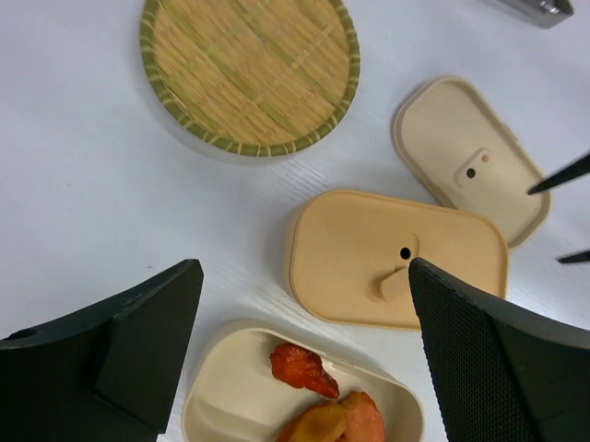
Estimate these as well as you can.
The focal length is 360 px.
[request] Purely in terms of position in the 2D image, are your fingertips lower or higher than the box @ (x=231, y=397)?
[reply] higher
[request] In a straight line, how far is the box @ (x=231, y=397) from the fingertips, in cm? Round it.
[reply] 20 cm
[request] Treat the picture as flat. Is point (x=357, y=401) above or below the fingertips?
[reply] below
